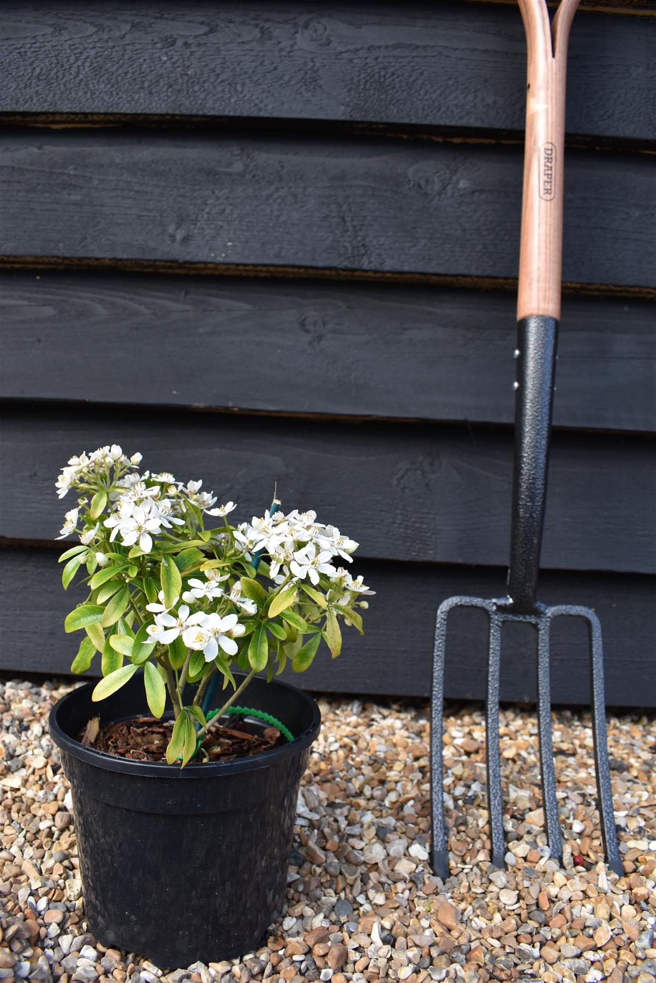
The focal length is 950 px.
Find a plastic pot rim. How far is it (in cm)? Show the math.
Position in the image: (176, 770)
Opposite edges: (58, 746), (315, 738)
Apparent size = √((315 - 58)² + (746 - 738)²) = 257 px
Real size ≈ 20.5 cm
Distance = focal length · real size / apparent size = 950 · 20.5 / 257 = 75.8 cm
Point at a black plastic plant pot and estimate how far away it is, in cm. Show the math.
Position in the image: (185, 832)
Opposite edges: (167, 964), (238, 678)
Apparent size = √((238 - 167)² + (964 - 678)²) = 295 px
Real size ≈ 24.3 cm
Distance = focal length · real size / apparent size = 950 · 24.3 / 295 = 78.3 cm
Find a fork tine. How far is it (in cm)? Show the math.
Position in the image: (436, 747)
Opposite edges: (438, 875), (442, 604)
Apparent size = √((442 - 438)² + (875 - 604)²) = 271 px
Real size ≈ 27.3 cm
Distance = focal length · real size / apparent size = 950 · 27.3 / 271 = 95.7 cm
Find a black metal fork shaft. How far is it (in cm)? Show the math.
Position in the image: (531, 454)
Opposite edges: (523, 610), (540, 315)
Apparent size = √((540 - 523)² + (610 - 315)²) = 295 px
Real size ≈ 30.7 cm
Distance = focal length · real size / apparent size = 950 · 30.7 / 295 = 98.9 cm
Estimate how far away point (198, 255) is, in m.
1.092
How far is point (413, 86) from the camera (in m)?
1.078
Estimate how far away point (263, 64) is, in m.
1.074
